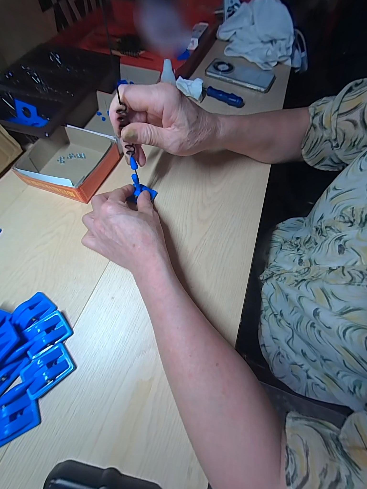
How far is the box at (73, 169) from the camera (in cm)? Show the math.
Endpoints: (25, 152), (106, 178)
Real size ≈ 14.6 cm
Size in the image = sqrt((106 - 25)^2 + (178 - 152)^2) = 85 px
Focal length ≈ 190 px
Depth = focal length * real size / size in the image = 190 * 14.6 / 85 = 32.6 cm
